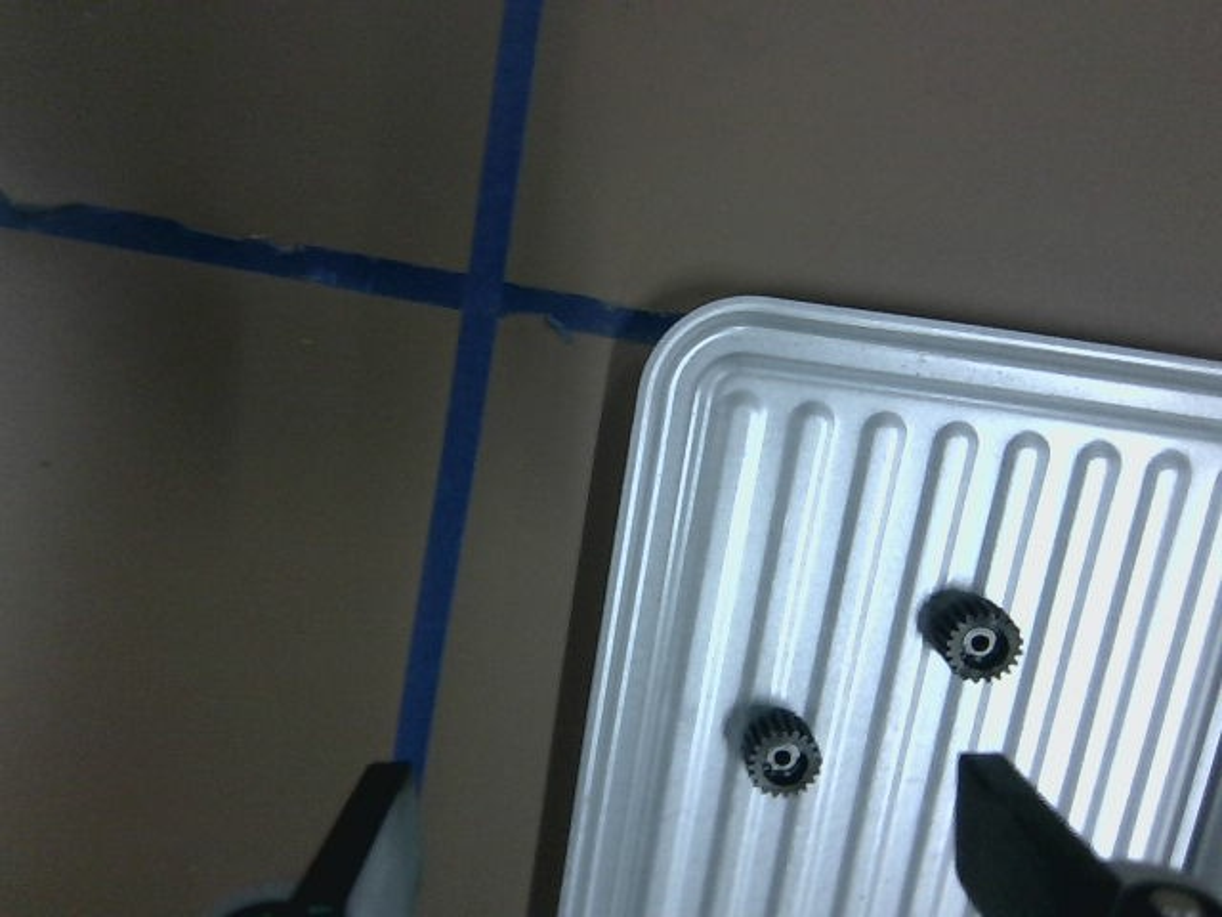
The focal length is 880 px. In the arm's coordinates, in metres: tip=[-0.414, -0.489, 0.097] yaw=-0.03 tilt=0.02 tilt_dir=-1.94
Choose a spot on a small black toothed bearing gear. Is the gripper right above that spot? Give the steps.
Small black toothed bearing gear: pixel (783, 759)
Spot straight below the gripper: (661, 629)
Gap right in the picture ≈ 0.033 m
Gap up in the picture ≈ -0.036 m
Picture right, in the arm's axes = (cos(yaw), sin(yaw)) = (cos(-0.03), sin(-0.03)) = (1.000, -0.030)
Picture up, in the arm's axes = (-sin(yaw), cos(yaw)) = (0.030, 1.000)
Move = gap right * picture right + gap up * picture up = 0.033 * (1.000, -0.030) + (-0.036) * (0.030, 1.000) = (0.032, -0.037) m
New position = tip + move = (-0.414, -0.489) + (0.032, -0.037) = (-0.382, -0.526) m
Length of the move = sqrt(0.032^2 + (-0.037)^2) = 0.049 m
Lined up (within 0.02 m)? 0.049 >= 0.02, so no
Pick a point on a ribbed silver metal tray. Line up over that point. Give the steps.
Ribbed silver metal tray: pixel (837, 463)
Spot straight below the gripper: (661, 629)
Gap right in the picture ≈ 0.048 m
Gap up in the picture ≈ 0.047 m
Picture right, in the arm's axes = (cos(yaw), sin(yaw)) = (cos(-0.03), sin(-0.03)) = (1.000, -0.030)
Picture up, in the arm's axes = (-sin(yaw), cos(yaw)) = (0.030, 1.000)
Move = gap right * picture right + gap up * picture up = 0.048 * (1.000, -0.030) + 0.047 * (0.030, 1.000) = (0.049, 0.046) m
New position = tip + move = (-0.414, -0.489) + (0.049, 0.046) = (-0.365, -0.443) m
Length of the move = sqrt(0.049^2 + 0.046^2) = 0.067 m
Lined up before the move (within 0.02 m)? 0.067 >= 0.02, so no
